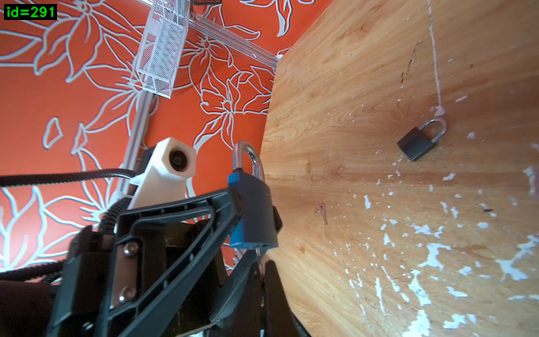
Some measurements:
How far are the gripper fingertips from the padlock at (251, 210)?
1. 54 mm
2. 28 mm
2
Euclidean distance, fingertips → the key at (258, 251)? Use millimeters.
8 mm
